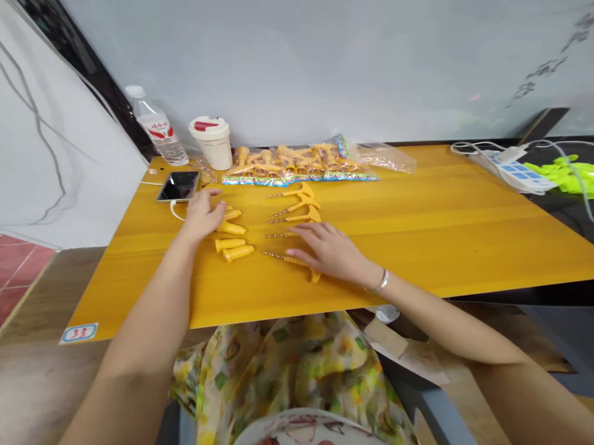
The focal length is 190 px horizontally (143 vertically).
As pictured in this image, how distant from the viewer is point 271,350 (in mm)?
430

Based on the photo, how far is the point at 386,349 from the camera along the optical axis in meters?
0.739

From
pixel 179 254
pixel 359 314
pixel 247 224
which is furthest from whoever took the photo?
pixel 359 314

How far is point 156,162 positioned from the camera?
532mm

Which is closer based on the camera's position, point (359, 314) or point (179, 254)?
point (179, 254)

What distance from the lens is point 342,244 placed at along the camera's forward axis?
0.316m

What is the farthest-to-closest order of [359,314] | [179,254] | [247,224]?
[359,314] → [247,224] → [179,254]

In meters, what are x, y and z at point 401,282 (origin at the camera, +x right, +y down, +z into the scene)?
(0.158, 0.122, 0.313)

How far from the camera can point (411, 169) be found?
0.602m

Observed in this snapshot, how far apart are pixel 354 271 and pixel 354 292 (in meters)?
0.083

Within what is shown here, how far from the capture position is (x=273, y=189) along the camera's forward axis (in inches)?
19.37

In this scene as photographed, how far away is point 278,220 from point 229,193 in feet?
0.541

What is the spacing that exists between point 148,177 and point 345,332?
71.6 centimetres

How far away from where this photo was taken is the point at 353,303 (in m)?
0.331

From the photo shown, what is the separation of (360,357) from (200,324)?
0.378 metres

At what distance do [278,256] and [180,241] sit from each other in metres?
0.170

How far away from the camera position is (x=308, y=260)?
0.312 m

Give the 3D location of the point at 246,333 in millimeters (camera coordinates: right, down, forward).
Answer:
(-118, 341, 449)

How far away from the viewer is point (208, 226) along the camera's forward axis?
12.80 inches

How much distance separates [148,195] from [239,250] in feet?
1.020

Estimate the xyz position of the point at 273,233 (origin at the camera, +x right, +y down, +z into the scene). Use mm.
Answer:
(-49, 31, 402)
